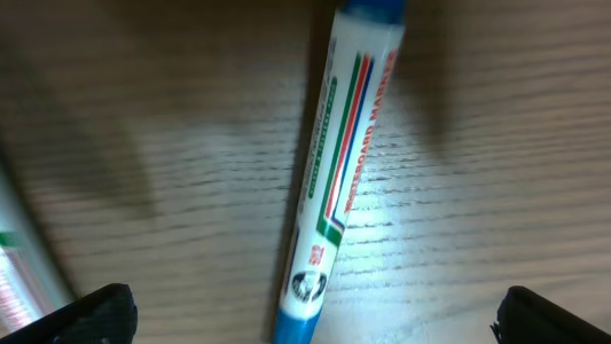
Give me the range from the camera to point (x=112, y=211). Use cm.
Measured from the camera, point (x=112, y=211) is 11.3 cm away.

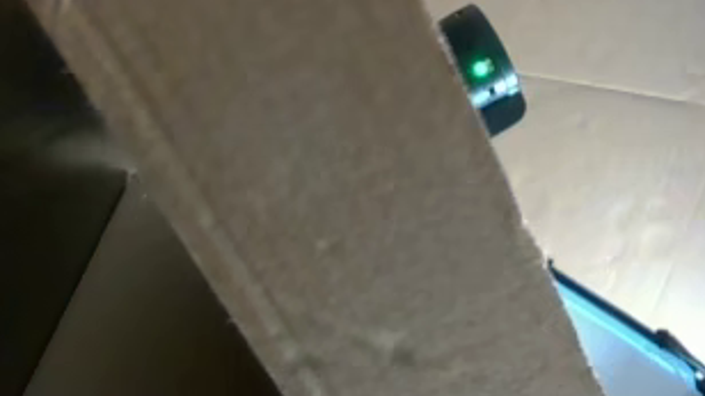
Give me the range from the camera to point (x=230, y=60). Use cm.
Measured from the camera, point (x=230, y=60) is 8.5 cm away.

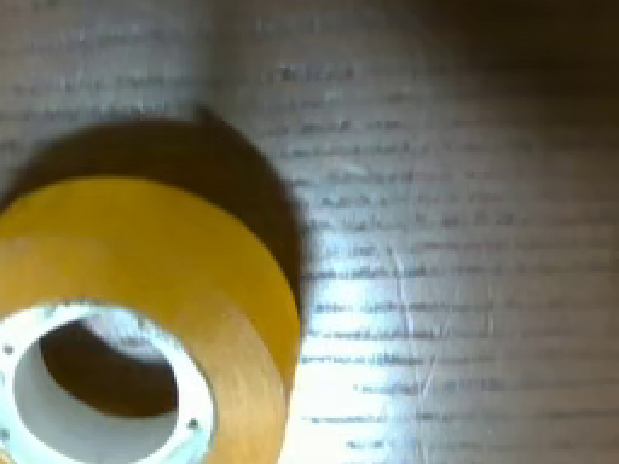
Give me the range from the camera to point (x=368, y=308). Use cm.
Measured from the camera, point (x=368, y=308) is 12.0 cm away.

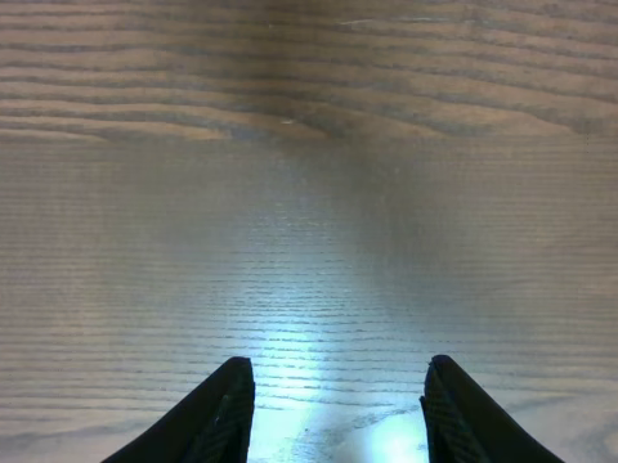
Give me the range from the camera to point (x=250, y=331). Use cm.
Measured from the camera, point (x=250, y=331) is 27.8 cm away.

